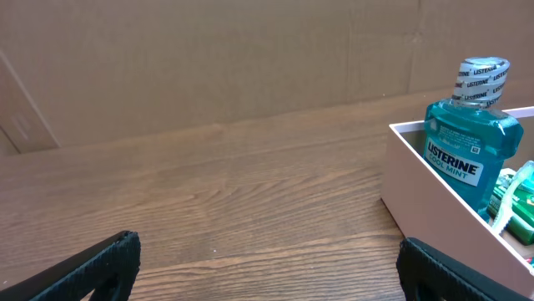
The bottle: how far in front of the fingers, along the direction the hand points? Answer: 136 millimeters
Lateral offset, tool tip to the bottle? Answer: right by 171 millimeters
